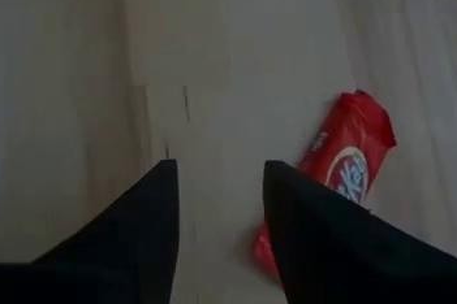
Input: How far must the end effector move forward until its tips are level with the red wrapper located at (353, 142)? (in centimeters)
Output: Around 6.7 centimetres forward.
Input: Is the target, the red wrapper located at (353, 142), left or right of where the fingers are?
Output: Hmm, right.
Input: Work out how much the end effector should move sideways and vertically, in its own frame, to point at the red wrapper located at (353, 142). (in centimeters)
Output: Shift 6.1 centimetres right and 2.2 centimetres down.
